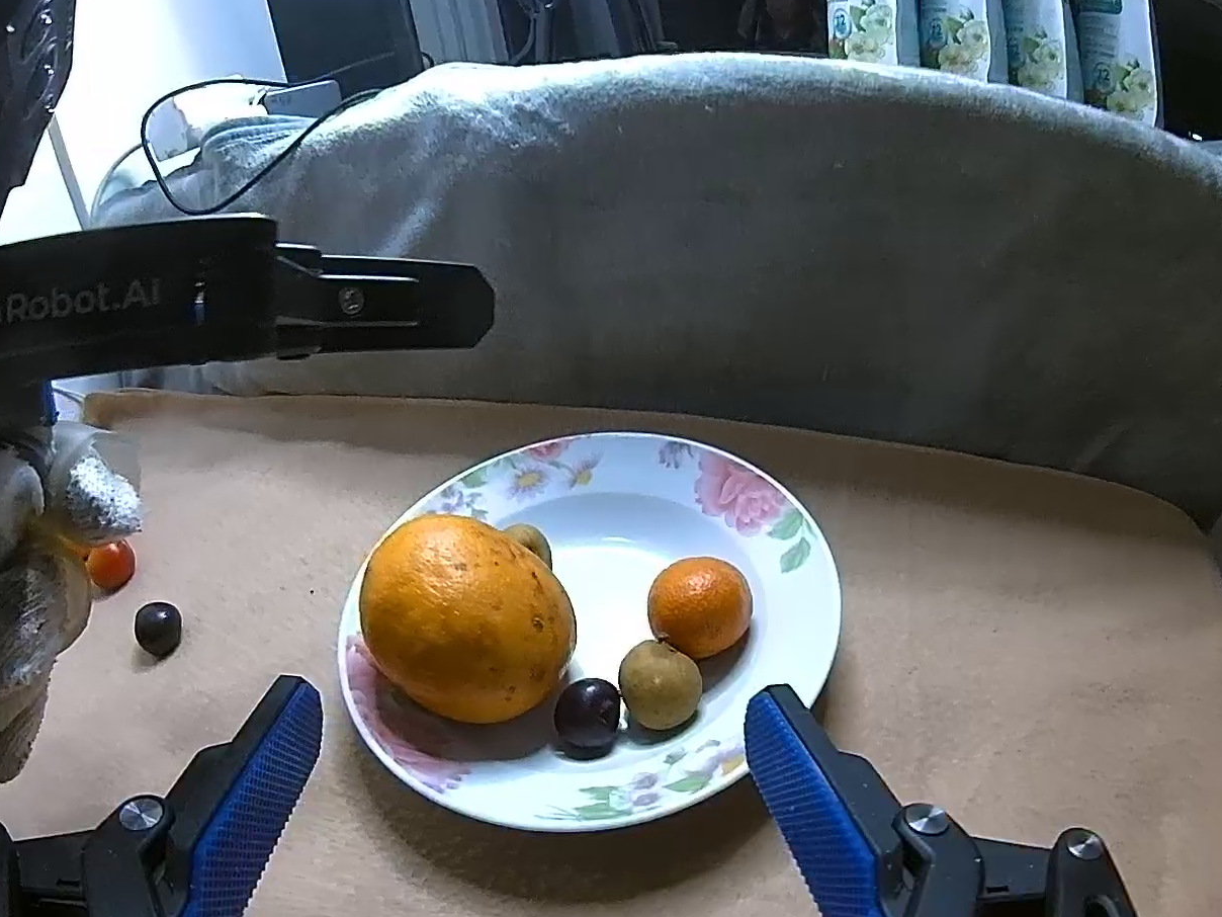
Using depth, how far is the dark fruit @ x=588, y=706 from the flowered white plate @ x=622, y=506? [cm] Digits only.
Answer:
10.2
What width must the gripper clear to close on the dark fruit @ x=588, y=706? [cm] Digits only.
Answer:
2.2
